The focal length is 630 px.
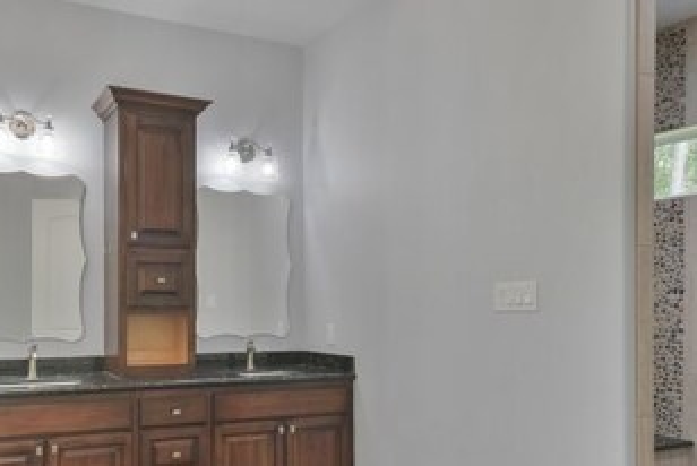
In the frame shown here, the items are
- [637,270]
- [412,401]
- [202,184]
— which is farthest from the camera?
[202,184]

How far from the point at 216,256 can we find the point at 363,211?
3.11 ft

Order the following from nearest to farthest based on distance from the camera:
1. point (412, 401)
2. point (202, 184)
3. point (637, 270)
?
point (637, 270)
point (412, 401)
point (202, 184)

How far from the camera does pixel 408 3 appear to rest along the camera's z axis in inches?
135

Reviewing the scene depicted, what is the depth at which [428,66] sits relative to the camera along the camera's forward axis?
327cm

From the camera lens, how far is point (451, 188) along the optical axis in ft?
10.1

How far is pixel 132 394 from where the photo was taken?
9.39 ft

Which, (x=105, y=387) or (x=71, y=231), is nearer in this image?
(x=105, y=387)

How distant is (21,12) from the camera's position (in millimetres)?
3290

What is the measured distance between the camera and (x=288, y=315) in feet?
13.3

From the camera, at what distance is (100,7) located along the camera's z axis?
3.53 m

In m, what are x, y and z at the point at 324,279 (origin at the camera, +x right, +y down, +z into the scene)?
(-0.17, 0.29, 3.91)

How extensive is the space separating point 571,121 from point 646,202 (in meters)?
0.40

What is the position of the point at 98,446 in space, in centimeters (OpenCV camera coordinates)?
(-118, 101, 273)

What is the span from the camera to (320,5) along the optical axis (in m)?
3.75

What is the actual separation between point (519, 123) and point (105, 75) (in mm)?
2216

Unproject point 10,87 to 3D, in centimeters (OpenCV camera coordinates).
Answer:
(-183, -79, 321)

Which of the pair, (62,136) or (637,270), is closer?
(637,270)

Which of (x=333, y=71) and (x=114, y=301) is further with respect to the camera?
(x=333, y=71)

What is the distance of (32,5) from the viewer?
3.33 meters

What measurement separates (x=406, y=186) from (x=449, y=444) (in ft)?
4.13

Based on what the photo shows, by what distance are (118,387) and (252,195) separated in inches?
63.7

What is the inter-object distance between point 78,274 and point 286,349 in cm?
142
